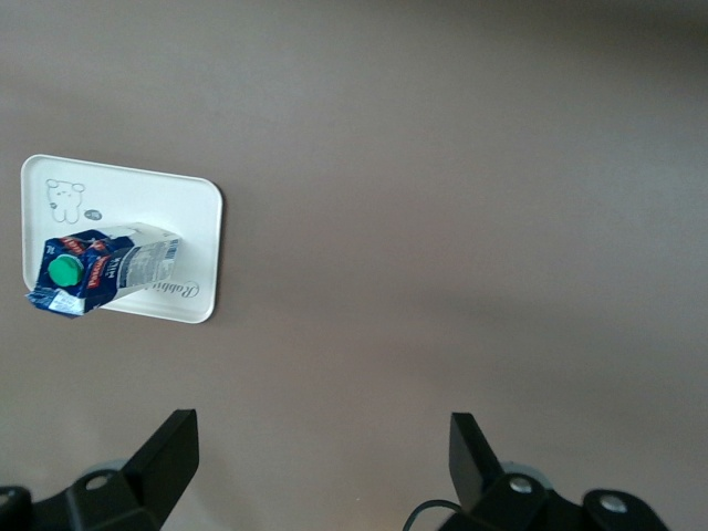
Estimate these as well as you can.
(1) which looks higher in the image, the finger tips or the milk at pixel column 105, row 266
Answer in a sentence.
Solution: The milk at pixel column 105, row 266 is higher in the image.
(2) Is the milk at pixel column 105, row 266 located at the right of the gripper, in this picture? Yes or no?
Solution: No.
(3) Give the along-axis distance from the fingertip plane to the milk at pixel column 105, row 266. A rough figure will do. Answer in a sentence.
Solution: The gripper's remaining advance to be level with the milk at pixel column 105, row 266 is 0.33 meters.
